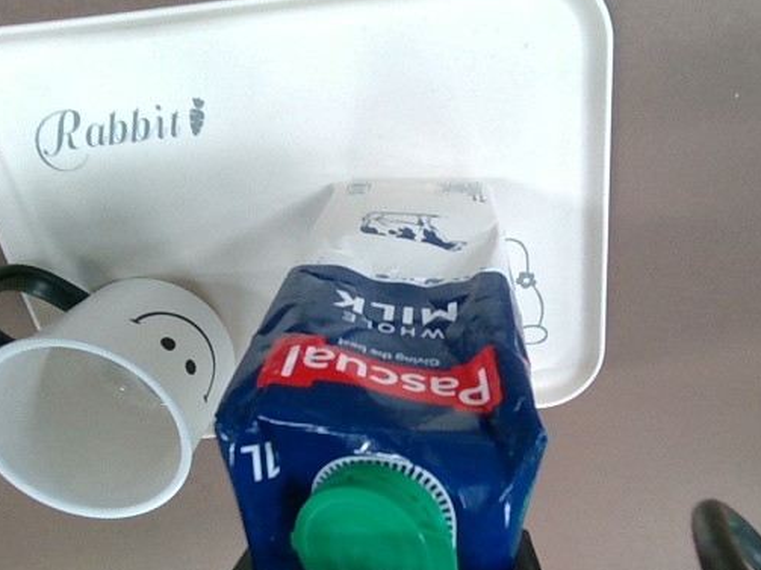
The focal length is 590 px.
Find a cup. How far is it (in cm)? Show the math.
Location: (91, 410)
Opposite edges: (73, 513), (97, 291)
Apparent size = √((97 − 73)² + (513 − 291)²) = 223 px
Real size ≈ 10.4 cm
Depth = focal length × real size / apparent size = 590 × 10.4 / 223 = 27.5 cm
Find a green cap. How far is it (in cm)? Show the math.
Location: (371, 535)
Opposite edges: (292, 539), (451, 539)
Apparent size = 451 − 292 = 159 px
Real size ≈ 3.2 cm
Depth = focal length × real size / apparent size = 590 × 3.2 / 159 = 11.9 cm
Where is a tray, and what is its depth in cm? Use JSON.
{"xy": [165, 142], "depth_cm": 28.0}
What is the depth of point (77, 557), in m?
0.403
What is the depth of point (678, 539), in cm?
40.0
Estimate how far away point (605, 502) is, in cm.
38.5
